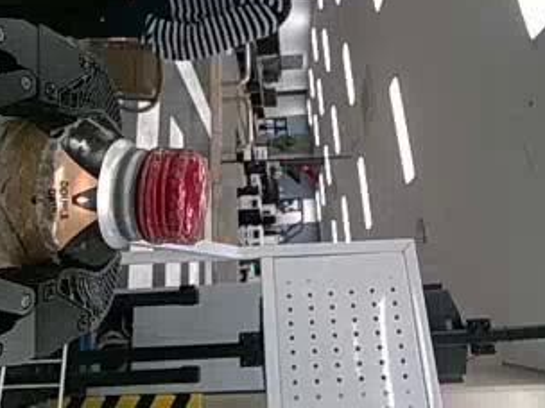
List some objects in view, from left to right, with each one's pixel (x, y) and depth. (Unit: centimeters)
brown chair: [137, 72]; 188.4 cm
white perforated metal panel: [350, 328]; 45.1 cm

